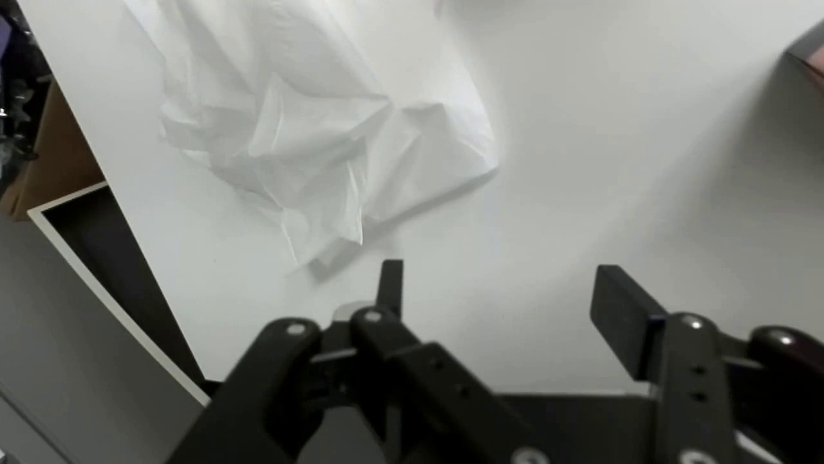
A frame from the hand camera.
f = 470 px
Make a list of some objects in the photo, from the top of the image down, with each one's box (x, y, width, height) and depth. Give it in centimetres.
crumpled white tissue paper: [125, 0, 373, 266], 33.3 cm
cardboard box: [0, 82, 104, 138], 98.5 cm

